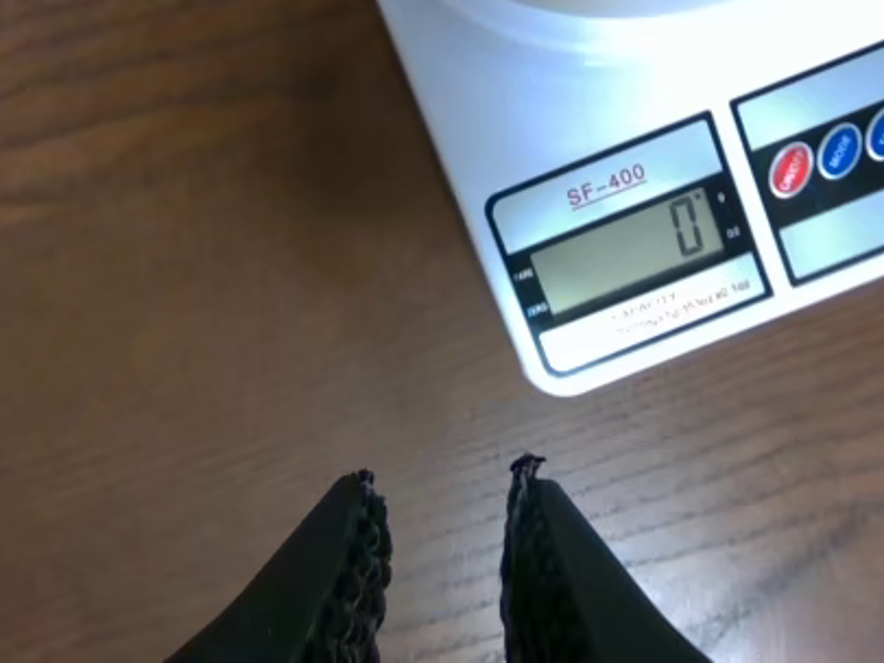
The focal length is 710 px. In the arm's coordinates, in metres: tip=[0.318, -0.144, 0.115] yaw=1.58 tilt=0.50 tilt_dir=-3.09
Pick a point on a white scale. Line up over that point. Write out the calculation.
White scale: at (714, 160)
Where the gripper would land: (457, 400)
Gap right in the picture ~ 0.071 m
Gap up in the picture ~ 0.070 m
Picture right, in the arm's axes = (cos(yaw), sin(yaw)) = (cos(1.58), sin(1.58)) = (-0.009, 1.000)
Picture up, in the arm's axes = (-sin(yaw), cos(yaw)) = (-1.000, -0.009)
Move = gap right * picture right + gap up * picture up = 0.071 * (-0.009, 1.000) + 0.070 * (-1.000, -0.009) = (-0.071, 0.070) m
Goal = tip + move = (0.318, -0.144) + (-0.071, 0.070) = (0.247, -0.074) m
Length of the move = sqrt((-0.071)**2 + 0.070**2) = 0.100 m
Lined up before the move (within 0.02 m)? 0.100 >= 0.02, so no
